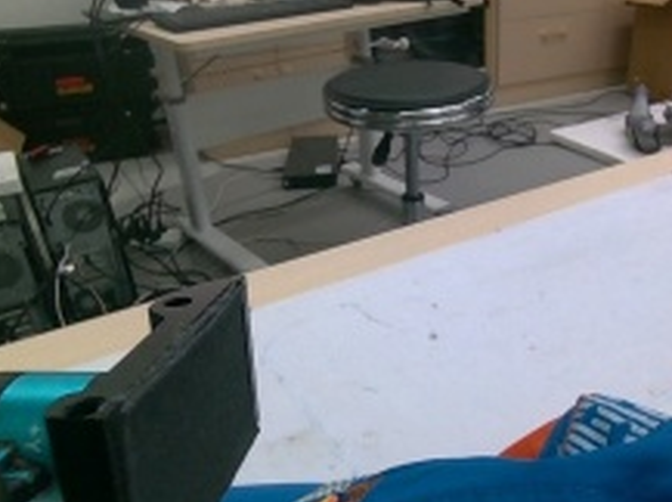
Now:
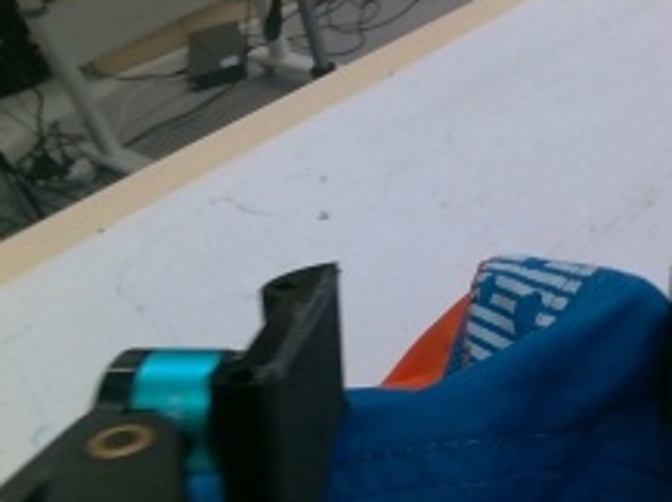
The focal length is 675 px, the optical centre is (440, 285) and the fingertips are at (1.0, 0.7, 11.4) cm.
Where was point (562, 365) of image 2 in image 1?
[654, 460]
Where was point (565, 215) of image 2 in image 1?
[629, 376]
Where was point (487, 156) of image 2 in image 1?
[572, 315]
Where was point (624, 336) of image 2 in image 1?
out of view
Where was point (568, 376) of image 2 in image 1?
[658, 468]
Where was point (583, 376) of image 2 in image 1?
[670, 470]
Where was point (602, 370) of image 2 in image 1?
out of view
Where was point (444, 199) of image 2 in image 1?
[533, 343]
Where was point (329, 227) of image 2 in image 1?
[438, 346]
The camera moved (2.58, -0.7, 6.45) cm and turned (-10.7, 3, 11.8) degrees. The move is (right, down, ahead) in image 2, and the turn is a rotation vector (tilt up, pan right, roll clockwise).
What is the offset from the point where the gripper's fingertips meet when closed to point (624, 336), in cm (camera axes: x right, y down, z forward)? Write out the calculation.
Match in image 1: out of view, so can't triangulate
Depth ≈ 10.8 cm
Right of the camera = (x - centre x) × depth / focal length = (624 - 440) × 10.8 / 675 = 2.9 cm
Down from the camera = (y - centre y) × depth / focal length = (336 - 285) × 10.8 / 675 = 0.8 cm
Offset = (right, down, depth) - fingertips = (2.9, 0.8, 10.8) - (1.0, 0.7, 11.4) = (1.9, 0.1, -0.6) cm
Between the fingers? yes
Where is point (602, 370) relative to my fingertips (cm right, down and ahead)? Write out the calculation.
Match in image 1: out of view, so can't triangulate
Depth ≈ 10.6 cm
Right of the camera = (x - centre x) × depth / focal length = (602 - 440) × 10.6 / 675 = 2.5 cm
Down from the camera = (y - centre y) × depth / focal length = (370 - 285) × 10.6 / 675 = 1.3 cm
Offset = (right, down, depth) - fingertips = (2.5, 1.3, 10.6) - (1.0, 0.7, 11.4) = (1.5, 0.6, -0.8) cm
Between the fingers? yes
